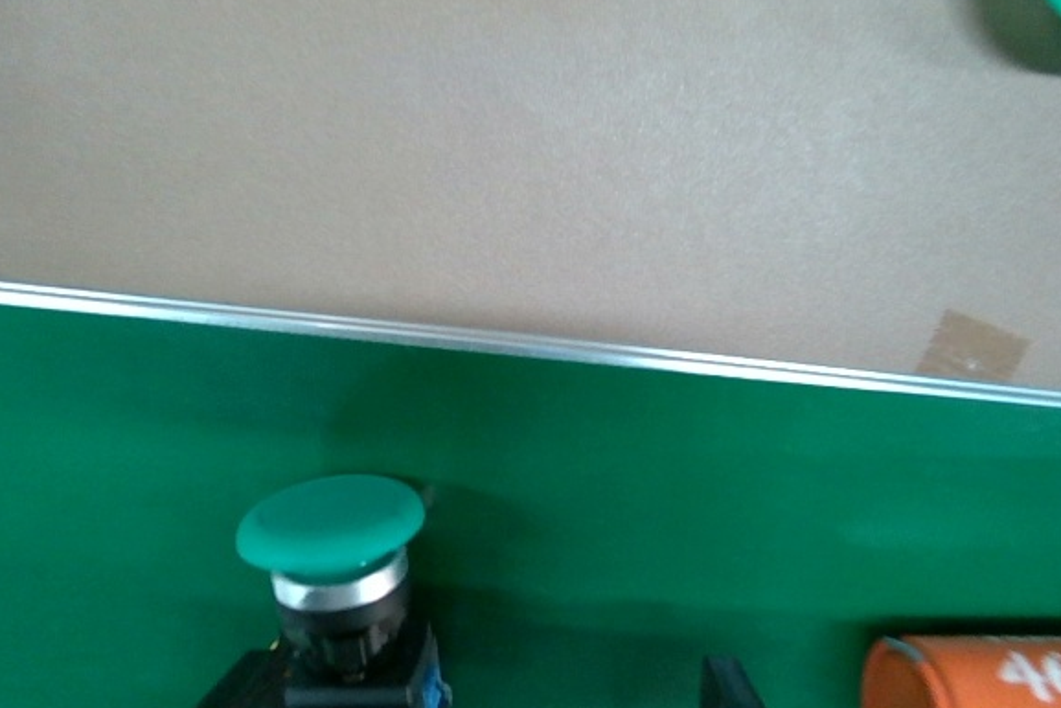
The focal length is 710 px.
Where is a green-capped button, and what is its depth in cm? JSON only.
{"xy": [322, 530], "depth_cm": 15.4}
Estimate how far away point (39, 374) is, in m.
0.166
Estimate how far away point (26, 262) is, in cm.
22.9
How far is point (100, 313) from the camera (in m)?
0.161
